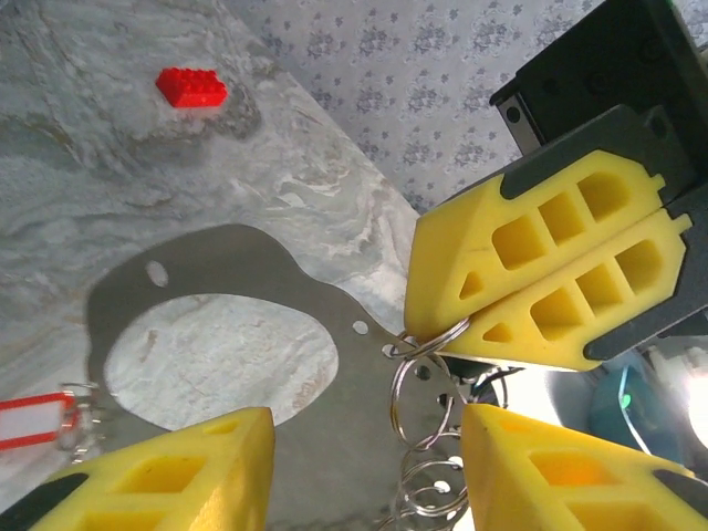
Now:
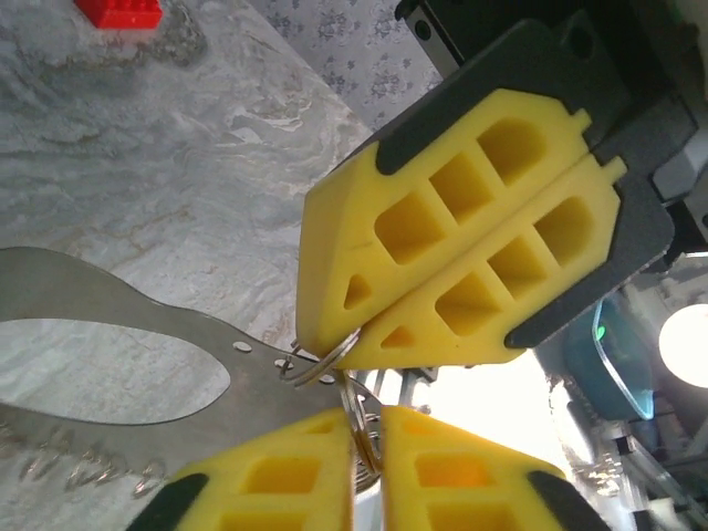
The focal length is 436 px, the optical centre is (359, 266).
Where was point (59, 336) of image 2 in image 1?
[130, 379]
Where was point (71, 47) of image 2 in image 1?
[152, 123]
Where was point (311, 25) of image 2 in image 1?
[350, 100]
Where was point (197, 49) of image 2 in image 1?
[253, 123]
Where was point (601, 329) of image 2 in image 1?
[626, 397]
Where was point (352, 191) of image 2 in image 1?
moved
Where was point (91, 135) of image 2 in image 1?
[164, 199]
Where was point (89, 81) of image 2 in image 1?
[164, 152]
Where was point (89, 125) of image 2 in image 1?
[163, 191]
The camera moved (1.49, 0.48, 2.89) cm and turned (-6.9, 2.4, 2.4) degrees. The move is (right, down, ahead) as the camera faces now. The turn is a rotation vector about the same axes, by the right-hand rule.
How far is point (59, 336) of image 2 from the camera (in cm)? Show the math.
Match in image 1: (130, 379)
Lens distortion: small
Without the rotation = (130, 379) rotated by (6.9, -2.4, -2.4) degrees = (116, 336)
Disparity in x = 116 - 59 = 57 px
Pixels from centre = 116 - 359 = -243 px
Depth = (focal length · move right - pixels from centre · move ahead) / disparity = (436 · 1.49 - (-243) · 2.89) / 57 = (649.64 - (-702.27)) / 57 = 1351.91 / 57 = 23.7 cm
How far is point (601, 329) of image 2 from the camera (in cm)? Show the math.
Match in image 1: (626, 397)
Lens distortion: small
Without the rotation = (626, 397) rotated by (6.9, -2.4, -2.4) degrees = (599, 329)
Disparity in x = 599 - 601 = -2 px, too small to triangulate
Depth ≈ 81.3 cm
